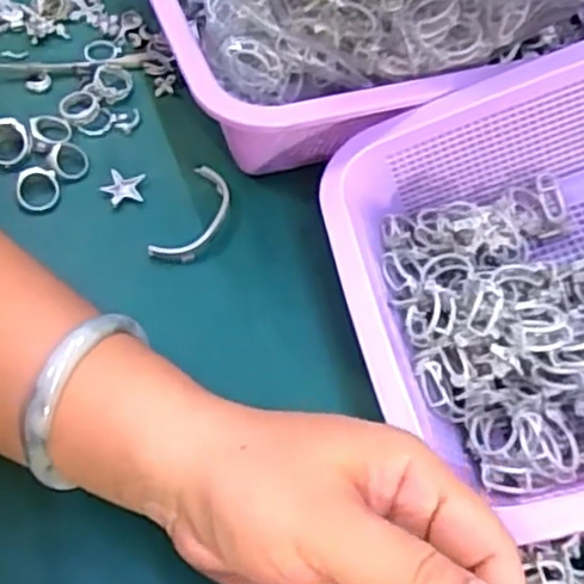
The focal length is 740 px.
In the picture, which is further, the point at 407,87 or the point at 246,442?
the point at 407,87

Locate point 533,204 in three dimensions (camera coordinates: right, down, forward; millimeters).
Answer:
(121, -46, 396)

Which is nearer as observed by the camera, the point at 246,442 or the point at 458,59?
the point at 246,442

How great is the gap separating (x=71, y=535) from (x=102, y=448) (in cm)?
7.5

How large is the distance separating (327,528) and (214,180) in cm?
23.5

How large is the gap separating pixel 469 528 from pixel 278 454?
0.198 ft

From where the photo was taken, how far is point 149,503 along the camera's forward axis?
0.842 feet

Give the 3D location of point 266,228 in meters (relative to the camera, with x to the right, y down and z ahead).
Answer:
(-0.015, -0.035, 0.397)

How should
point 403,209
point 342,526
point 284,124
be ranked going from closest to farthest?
point 342,526 < point 284,124 < point 403,209

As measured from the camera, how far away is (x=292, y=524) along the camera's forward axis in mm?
222

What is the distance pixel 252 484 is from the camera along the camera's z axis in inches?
9.06

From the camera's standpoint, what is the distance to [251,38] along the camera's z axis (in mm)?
377

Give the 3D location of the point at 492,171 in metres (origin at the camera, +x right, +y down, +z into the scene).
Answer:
(0.099, -0.062, 0.387)

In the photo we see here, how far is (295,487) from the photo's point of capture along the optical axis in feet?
0.75

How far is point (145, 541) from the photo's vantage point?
31.6cm

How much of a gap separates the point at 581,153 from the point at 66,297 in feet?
0.86

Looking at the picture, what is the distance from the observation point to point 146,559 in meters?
0.31

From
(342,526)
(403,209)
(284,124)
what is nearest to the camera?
(342,526)

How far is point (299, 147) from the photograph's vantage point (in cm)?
39.1

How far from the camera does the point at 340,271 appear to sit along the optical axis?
357mm

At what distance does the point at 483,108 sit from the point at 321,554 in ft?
0.74

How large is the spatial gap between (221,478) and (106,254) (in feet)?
0.60
